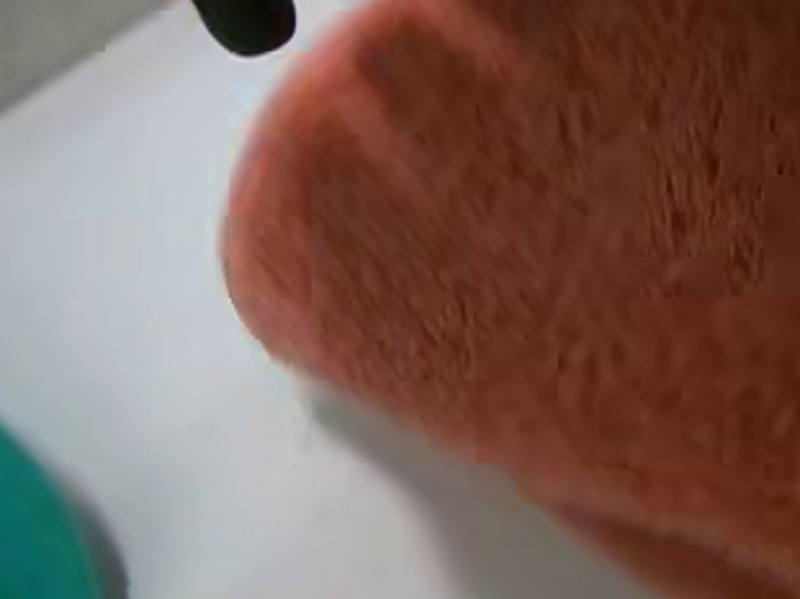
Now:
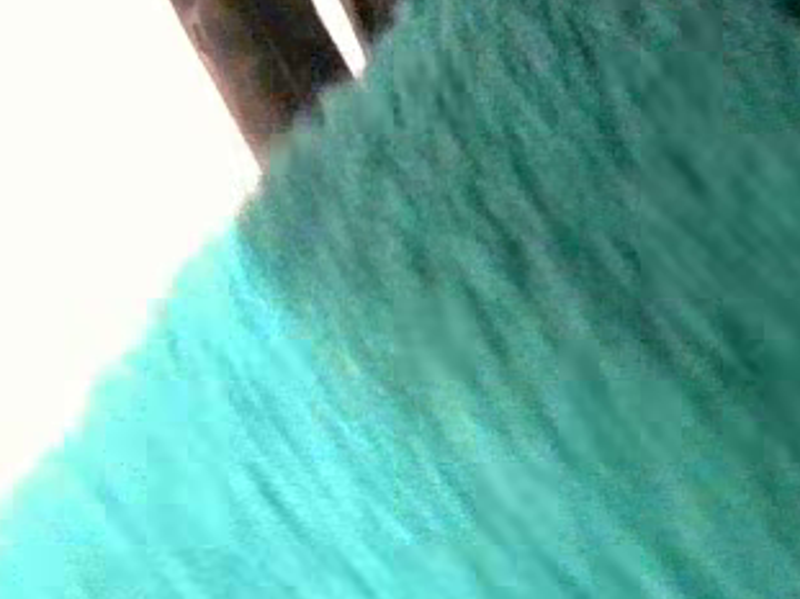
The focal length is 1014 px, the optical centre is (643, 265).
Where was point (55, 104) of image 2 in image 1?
out of view
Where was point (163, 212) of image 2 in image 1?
out of view
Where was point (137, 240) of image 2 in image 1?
out of view
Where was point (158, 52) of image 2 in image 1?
out of view
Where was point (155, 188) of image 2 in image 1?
out of view
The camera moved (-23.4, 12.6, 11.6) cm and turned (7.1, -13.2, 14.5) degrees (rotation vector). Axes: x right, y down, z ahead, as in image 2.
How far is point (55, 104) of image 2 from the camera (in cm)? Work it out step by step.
Same point in image 1: out of view, so can't triangulate
Depth: about 46.8 cm
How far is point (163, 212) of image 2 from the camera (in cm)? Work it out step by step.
Same point in image 1: out of view, so can't triangulate
Depth: about 49.1 cm
